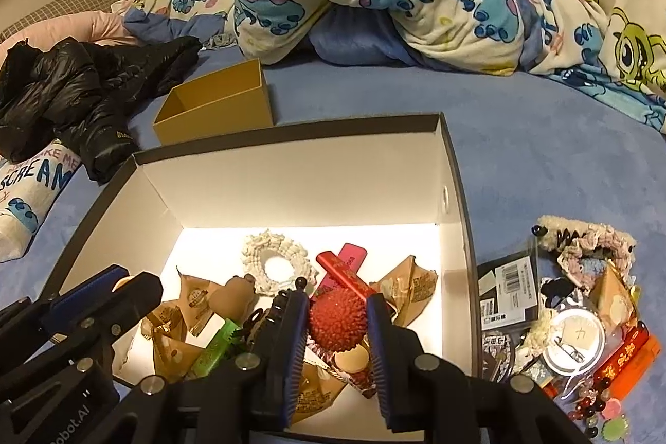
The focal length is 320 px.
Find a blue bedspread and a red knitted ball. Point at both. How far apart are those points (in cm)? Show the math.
Blue bedspread: at (573, 158), depth ≈ 31.9 cm
Red knitted ball: at (339, 313), depth ≈ 11.8 cm
Offset in the image plane ≈ 32.8 cm
Depth offset = 31.9 - 11.8 = 20.1 cm
Straight-line distance = √(offset in the image plane² + depth offset²) = √(32.8² + 20.1²) = 38.5 cm
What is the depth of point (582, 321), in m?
0.165
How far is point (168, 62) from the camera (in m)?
0.778
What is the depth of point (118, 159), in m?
0.480
